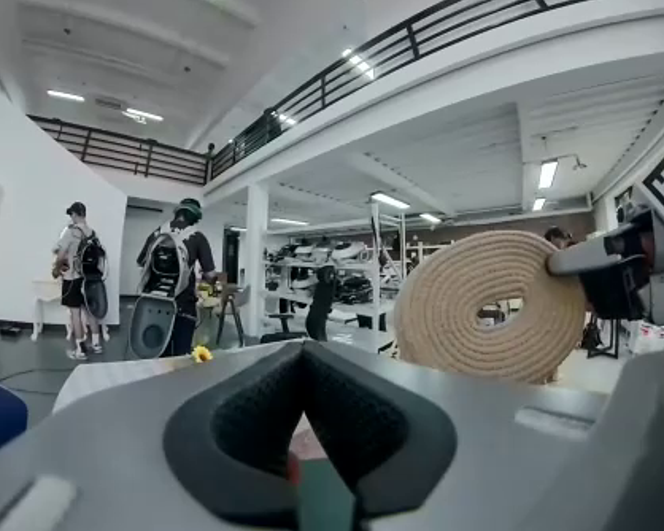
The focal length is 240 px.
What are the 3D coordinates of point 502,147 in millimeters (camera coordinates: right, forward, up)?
(2285, 2588, 1439)

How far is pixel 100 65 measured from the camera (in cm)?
298.3

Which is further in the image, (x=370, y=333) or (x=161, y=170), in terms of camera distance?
(x=161, y=170)

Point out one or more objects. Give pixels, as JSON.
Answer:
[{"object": "disc", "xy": [496, 306]}]

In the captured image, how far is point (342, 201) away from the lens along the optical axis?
5.50 meters

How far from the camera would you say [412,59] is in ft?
5.89

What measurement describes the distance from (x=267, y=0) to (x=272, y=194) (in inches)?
162.07

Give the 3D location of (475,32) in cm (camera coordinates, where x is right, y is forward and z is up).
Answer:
(145.7, 146.3, 208.7)

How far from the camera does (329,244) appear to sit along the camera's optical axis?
2.83 metres

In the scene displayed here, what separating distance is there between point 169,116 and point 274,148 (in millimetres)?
6144

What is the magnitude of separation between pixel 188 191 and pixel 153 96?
3641 mm

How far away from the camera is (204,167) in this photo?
4912 mm

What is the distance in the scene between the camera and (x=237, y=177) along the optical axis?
3728 mm

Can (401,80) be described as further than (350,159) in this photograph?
No

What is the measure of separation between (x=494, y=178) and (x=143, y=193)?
6.78 meters

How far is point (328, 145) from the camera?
234.9 centimetres

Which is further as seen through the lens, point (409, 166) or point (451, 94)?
point (409, 166)

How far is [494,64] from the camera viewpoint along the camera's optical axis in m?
1.24
